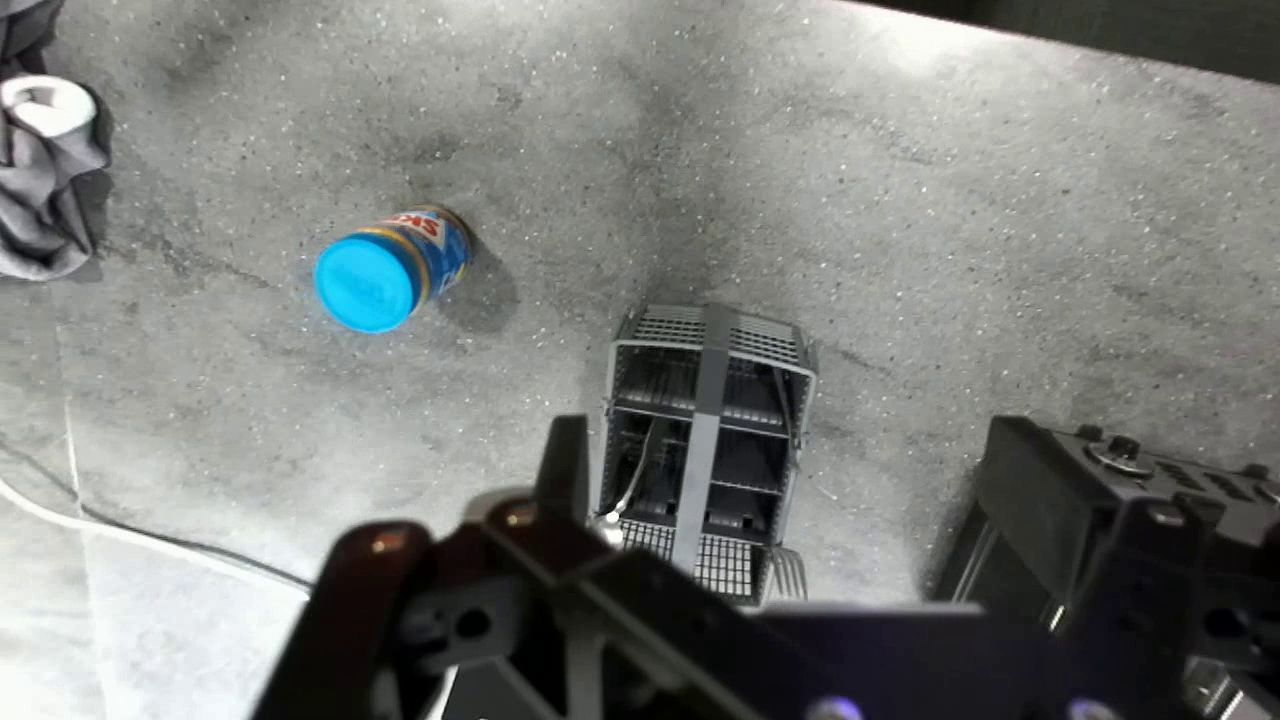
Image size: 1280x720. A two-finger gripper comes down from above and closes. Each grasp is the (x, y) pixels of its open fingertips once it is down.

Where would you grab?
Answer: [[346, 224], [416, 326]]

